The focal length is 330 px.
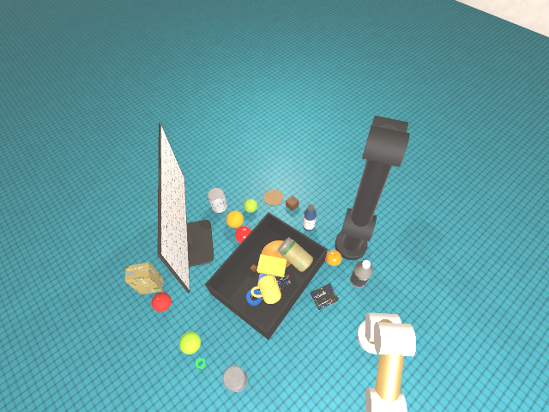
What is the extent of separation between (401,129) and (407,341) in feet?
2.16

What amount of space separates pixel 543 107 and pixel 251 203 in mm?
1767

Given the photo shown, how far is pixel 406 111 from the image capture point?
1.89 meters

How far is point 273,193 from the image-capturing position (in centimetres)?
160.7

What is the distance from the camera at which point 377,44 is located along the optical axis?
225.9cm

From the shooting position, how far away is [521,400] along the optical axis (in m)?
1.11

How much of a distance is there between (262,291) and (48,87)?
201.3 centimetres

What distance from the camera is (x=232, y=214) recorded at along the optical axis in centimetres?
147.1

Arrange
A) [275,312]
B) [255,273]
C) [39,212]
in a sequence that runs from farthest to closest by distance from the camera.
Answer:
1. [39,212]
2. [255,273]
3. [275,312]

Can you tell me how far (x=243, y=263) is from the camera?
4.638 ft

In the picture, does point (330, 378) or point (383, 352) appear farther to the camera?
point (330, 378)

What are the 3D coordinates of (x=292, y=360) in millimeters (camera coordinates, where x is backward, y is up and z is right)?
(-1204, -570, 68)

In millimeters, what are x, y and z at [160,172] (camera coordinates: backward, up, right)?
(-1102, 111, -383)

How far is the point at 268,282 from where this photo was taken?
1256 mm

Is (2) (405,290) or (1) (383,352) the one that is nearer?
(1) (383,352)

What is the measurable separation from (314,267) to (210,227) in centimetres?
52.7

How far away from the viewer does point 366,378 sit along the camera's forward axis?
3.818 ft
